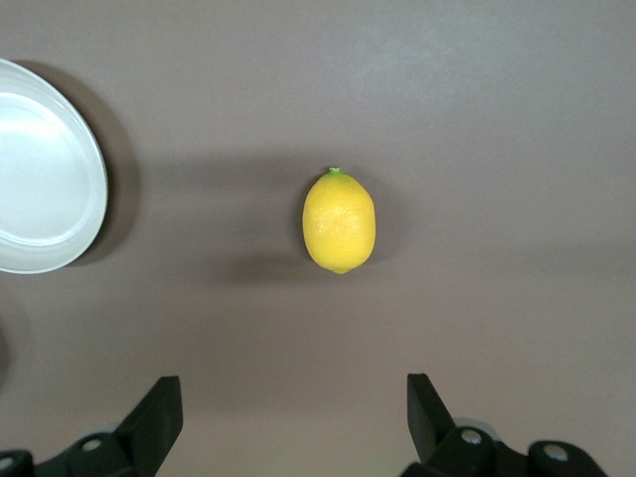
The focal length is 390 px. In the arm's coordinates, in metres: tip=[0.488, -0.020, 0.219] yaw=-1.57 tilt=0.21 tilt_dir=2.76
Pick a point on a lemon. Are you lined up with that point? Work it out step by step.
Lemon: at (339, 213)
Where the gripper would land: (320, 252)
Offset right in the picture ≈ 0.016 m
Offset up in the picture ≈ 0.033 m
Picture right, in the arm's axes = (cos(yaw), sin(yaw)) = (cos(-1.57), sin(-1.57)) = (0.001, -1.000)
Picture up, in the arm's axes = (-sin(yaw), cos(yaw)) = (1.000, 0.001)
Move = offset right × picture right + offset up × picture up = 0.016 × (0.001, -1.000) + 0.033 × (1.000, 0.001) = (0.033, -0.016) m
Goal = tip + move = (0.488, -0.020) + (0.033, -0.016) = (0.521, -0.036) m
Distance to move = √(0.033² + (-0.016)²) = 0.037 m
Lined up (within 0.02 m)? 0.037 ≥ 0.02, so no
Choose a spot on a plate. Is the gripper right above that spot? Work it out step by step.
Plate: at (54, 183)
Where the gripper would land: (320, 252)
Offset right in the picture ≈ -0.262 m
Offset up in the picture ≈ 0.048 m
Picture right, in the arm's axes = (cos(yaw), sin(yaw)) = (cos(-1.57), sin(-1.57)) = (0.001, -1.000)
Picture up, in the arm's axes = (-sin(yaw), cos(yaw)) = (1.000, 0.001)
Move = offset right × picture right + offset up × picture up = -0.262 × (0.001, -1.000) + 0.048 × (1.000, 0.001) = (0.048, 0.262) m
Goal = tip + move = (0.488, -0.020) + (0.048, 0.262) = (0.536, 0.242) m
Distance to move = √(0.048² + 0.262²) = 0.266 m
Lined up (within 0.02 m)? 0.266 ≥ 0.02, so no
